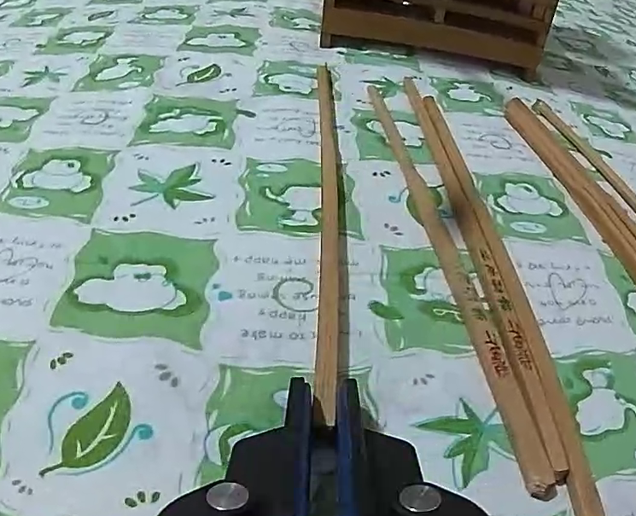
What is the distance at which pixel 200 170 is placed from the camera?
0.194 meters

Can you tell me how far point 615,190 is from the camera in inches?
8.95

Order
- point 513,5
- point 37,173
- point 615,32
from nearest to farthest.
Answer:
1. point 37,173
2. point 513,5
3. point 615,32

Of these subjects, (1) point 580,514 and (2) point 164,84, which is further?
(2) point 164,84

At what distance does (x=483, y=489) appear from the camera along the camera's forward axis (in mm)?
116

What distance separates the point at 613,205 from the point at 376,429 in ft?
0.531

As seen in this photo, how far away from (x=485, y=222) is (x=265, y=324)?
94mm

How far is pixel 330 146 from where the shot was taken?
8.37 inches

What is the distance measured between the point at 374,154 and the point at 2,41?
259mm

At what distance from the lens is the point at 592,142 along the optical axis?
25.8 cm

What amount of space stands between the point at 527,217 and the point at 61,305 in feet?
0.562

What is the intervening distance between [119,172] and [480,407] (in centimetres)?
15.0

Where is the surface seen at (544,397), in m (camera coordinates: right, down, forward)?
(0.063, 0.039, 0.133)

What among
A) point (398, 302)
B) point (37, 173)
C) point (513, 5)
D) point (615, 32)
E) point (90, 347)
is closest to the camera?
point (90, 347)

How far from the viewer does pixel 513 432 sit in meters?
0.126

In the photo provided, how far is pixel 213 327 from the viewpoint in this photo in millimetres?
143

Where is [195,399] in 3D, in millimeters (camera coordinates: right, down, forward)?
(-30, 35, 125)

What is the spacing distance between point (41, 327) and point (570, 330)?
16.3 cm

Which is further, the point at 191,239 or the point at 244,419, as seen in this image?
the point at 191,239

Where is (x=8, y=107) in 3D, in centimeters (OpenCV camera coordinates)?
(-15.1, -7.4, 21.7)

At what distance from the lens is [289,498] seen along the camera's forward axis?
0.265 feet

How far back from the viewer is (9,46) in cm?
27.3

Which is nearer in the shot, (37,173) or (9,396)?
(9,396)
